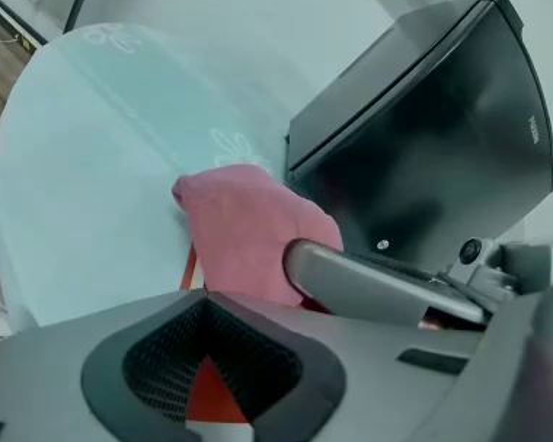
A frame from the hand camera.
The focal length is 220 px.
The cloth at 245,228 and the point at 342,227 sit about 29.8 centimeters from each other.
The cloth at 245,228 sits 13.8 centimeters from the camera.
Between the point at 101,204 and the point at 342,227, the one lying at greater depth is the point at 342,227.
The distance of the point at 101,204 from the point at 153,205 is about 4.6 centimeters.
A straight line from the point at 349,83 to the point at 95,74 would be 47.7 centimeters long.
